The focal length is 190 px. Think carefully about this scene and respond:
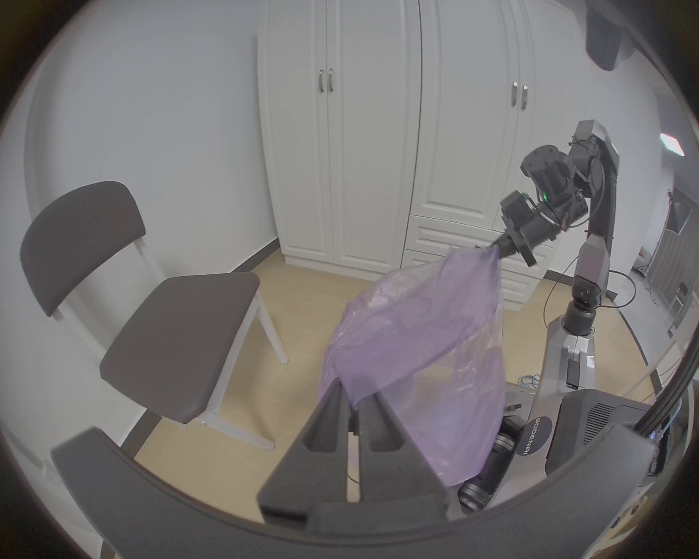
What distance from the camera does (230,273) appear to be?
1.570ft

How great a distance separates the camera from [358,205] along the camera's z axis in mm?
893

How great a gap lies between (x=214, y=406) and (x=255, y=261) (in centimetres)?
118.6

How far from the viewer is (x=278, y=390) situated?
2.063 feet

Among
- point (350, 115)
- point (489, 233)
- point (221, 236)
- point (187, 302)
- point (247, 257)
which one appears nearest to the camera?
point (187, 302)

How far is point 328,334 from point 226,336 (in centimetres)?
56.3

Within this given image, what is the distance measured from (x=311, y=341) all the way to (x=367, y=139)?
36.36 inches

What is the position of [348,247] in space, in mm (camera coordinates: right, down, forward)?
(-2, -188, 1063)

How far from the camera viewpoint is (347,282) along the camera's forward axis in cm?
115.4

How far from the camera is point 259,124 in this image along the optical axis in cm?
94.6

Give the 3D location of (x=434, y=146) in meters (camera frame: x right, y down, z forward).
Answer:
(0.351, -0.545, 0.625)

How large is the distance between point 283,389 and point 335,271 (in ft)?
2.522

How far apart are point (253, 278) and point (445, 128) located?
87.6cm

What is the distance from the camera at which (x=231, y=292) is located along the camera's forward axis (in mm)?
416

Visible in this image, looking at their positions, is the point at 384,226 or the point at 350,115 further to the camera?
the point at 384,226

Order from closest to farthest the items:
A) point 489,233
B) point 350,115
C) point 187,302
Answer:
point 187,302
point 350,115
point 489,233

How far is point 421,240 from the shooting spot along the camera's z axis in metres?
0.885

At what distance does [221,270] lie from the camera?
1.022 metres

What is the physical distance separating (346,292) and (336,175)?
2.060 ft

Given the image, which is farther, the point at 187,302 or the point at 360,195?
the point at 360,195

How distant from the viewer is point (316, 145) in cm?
77.3

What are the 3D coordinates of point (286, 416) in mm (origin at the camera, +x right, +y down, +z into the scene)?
(-216, 473, 554)
